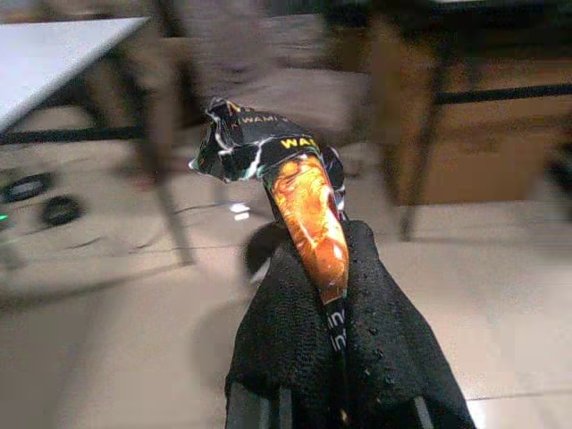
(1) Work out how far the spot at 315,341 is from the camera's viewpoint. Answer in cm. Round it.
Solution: 6 centimeters.
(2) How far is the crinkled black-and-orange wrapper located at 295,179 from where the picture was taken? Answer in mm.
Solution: 86 millimeters.
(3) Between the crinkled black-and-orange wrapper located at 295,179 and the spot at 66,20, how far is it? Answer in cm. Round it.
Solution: 132 centimeters.
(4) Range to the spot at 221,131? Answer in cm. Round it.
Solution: 11 centimeters.
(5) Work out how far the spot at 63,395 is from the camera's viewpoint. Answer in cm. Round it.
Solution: 90 centimeters.
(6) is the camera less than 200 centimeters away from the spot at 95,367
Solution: Yep.
